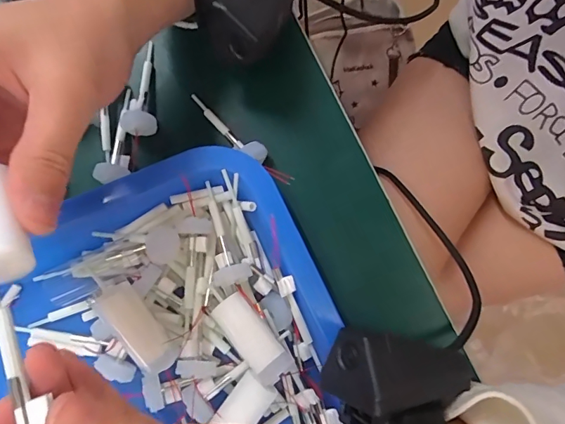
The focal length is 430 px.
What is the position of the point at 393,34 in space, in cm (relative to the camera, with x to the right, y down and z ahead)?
(20.6, -33.0, 79.5)

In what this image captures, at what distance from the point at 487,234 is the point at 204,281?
29.9cm

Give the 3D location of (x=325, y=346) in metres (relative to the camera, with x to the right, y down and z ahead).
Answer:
(0.023, 0.073, 0.231)

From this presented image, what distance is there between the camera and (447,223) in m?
0.39

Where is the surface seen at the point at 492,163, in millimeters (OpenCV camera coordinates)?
(187, -43, 380)

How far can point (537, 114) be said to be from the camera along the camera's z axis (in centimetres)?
35.5

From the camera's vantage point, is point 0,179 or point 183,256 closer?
point 0,179

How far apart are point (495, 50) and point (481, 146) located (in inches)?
3.40

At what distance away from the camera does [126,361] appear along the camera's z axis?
0.753ft

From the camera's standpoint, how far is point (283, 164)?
10.50 inches

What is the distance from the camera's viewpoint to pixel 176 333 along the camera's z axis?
239 mm

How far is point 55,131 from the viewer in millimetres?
158

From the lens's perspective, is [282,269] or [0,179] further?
[282,269]

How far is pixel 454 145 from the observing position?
37.9 centimetres

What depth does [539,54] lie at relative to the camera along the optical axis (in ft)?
1.06

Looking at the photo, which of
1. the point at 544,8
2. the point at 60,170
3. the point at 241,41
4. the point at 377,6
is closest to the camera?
the point at 60,170

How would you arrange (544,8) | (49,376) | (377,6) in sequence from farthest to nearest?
(377,6), (544,8), (49,376)

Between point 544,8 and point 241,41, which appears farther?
point 544,8

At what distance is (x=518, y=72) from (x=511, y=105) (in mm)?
30

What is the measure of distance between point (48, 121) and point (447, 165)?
1.060 ft

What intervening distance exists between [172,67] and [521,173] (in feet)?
1.04

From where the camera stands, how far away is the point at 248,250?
0.24 m

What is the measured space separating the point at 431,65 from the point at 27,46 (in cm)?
37.5
